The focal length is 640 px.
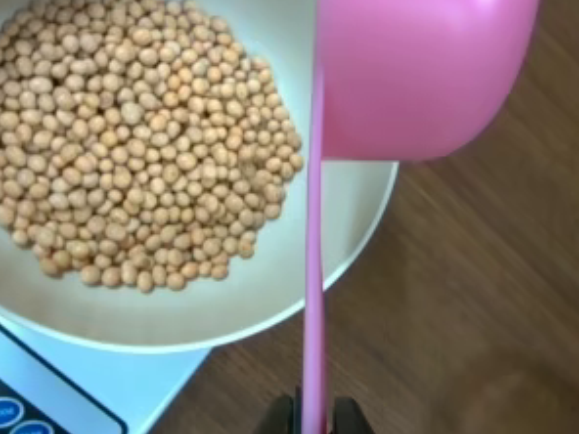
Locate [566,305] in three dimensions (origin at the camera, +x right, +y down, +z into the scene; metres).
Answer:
(0.157, 0.050, 0.354)

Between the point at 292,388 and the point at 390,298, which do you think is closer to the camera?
the point at 292,388

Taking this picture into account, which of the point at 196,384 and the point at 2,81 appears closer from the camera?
the point at 2,81

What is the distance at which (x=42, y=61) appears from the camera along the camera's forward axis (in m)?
0.237

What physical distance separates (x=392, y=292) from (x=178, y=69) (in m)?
0.154

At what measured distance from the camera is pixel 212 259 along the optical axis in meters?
0.251

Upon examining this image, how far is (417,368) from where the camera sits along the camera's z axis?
0.320m

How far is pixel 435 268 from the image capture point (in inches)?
13.14

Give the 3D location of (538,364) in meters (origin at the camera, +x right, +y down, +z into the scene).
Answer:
(0.136, 0.080, 0.342)

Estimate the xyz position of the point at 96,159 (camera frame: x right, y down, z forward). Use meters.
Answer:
(-0.071, -0.022, 0.239)

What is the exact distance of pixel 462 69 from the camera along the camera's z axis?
0.106 meters

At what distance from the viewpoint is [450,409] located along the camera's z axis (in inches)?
12.67

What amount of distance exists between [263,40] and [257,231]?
0.272 feet

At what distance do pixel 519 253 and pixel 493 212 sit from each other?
2.7cm

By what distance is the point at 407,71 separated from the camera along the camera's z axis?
0.352 ft

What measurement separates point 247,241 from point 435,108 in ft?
0.502

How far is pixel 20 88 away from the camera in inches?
9.18

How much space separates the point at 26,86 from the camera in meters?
0.235

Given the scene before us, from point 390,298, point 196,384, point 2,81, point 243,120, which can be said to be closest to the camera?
point 2,81

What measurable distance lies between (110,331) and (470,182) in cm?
22.5

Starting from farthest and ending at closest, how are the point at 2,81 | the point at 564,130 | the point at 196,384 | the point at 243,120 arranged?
1. the point at 564,130
2. the point at 196,384
3. the point at 243,120
4. the point at 2,81

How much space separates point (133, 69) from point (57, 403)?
13.3 centimetres
